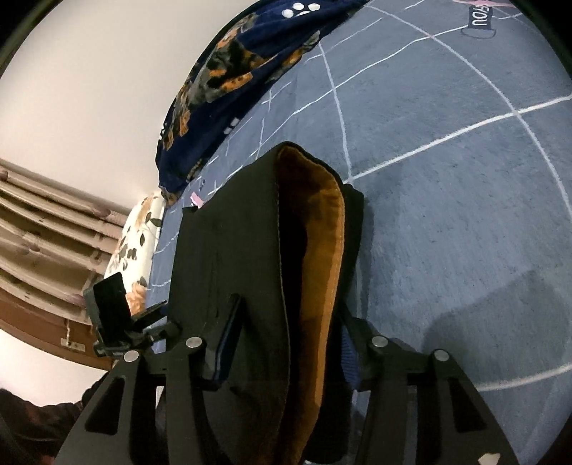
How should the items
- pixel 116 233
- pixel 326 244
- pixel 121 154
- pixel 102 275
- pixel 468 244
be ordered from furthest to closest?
pixel 116 233, pixel 102 275, pixel 121 154, pixel 326 244, pixel 468 244

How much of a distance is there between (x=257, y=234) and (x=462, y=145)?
125 mm

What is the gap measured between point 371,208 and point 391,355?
0.08m

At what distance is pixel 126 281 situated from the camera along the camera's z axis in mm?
743

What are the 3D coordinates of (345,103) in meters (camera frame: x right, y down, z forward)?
(0.055, -0.126, 0.165)

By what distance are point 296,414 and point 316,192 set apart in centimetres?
11.8

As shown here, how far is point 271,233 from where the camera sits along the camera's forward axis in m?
0.10

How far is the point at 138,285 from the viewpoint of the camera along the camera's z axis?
0.72 metres

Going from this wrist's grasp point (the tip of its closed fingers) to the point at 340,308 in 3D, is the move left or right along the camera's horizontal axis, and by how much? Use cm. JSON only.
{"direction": "right", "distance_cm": 2.6}

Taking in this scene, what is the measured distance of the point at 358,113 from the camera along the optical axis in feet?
0.49

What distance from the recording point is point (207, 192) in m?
0.40

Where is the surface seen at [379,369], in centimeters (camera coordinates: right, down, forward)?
(3.2, 4.3, 6.1)

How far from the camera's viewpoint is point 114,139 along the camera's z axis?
0.61 metres

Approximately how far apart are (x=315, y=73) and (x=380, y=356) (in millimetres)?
310

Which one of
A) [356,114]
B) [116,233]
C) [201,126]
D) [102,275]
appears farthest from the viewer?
[116,233]

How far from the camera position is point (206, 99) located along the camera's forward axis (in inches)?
14.04

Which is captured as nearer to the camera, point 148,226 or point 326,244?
point 326,244

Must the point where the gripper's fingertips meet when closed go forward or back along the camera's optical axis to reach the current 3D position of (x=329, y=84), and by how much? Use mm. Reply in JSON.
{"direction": "forward", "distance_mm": 65}

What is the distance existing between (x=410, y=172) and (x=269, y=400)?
0.461 feet

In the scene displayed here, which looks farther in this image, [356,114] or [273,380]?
[356,114]

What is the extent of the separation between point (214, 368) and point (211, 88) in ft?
1.50

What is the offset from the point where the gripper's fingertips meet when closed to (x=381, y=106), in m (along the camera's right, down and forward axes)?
(0.072, -0.141, 0.003)

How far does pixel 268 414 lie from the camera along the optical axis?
3.26 inches

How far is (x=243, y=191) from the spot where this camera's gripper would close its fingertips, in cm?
7.3

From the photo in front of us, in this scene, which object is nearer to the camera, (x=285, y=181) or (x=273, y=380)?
(x=273, y=380)

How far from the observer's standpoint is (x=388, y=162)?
4.71 inches

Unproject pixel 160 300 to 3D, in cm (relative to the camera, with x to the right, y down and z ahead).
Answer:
(-31.7, 14.5, 48.7)
